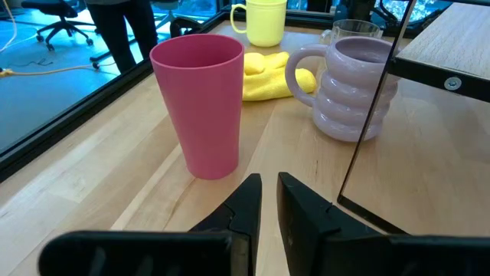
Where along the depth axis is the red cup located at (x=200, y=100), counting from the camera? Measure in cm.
19.8 centimetres.
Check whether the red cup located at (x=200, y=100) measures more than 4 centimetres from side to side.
Yes.
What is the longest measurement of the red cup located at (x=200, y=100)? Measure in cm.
14.4 centimetres.
